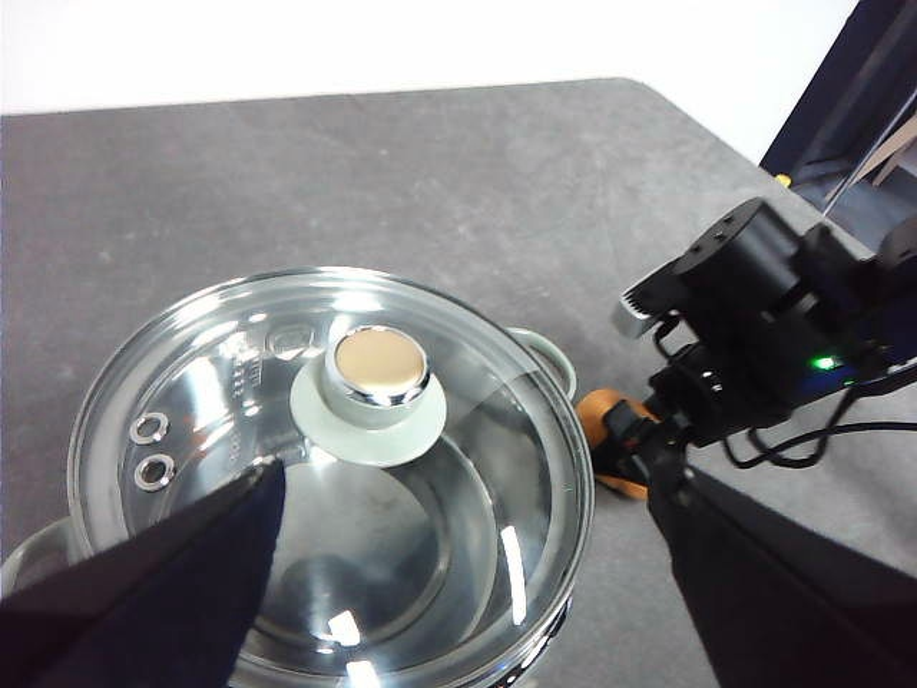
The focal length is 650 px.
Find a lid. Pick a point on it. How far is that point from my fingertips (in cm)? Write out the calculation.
Where the fingertips would meet: pixel (468, 476), depth: about 13.3 cm
Lid: pixel (390, 552), depth: about 41.5 cm
Forward = object depth - fingertip depth = 41.5 - 13.3 = 28.2 cm
Right of the fingertips: about -5.0 cm
Down from the fingertips: about 10.6 cm
Total distance = sqrt(forward^2 + right^2 + down^2) = sqrt(28.2^2 + (-5.0)^2 + 10.6^2) = 30.5 cm
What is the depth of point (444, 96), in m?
0.911
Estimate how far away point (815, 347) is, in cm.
34.3
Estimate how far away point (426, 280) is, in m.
0.626
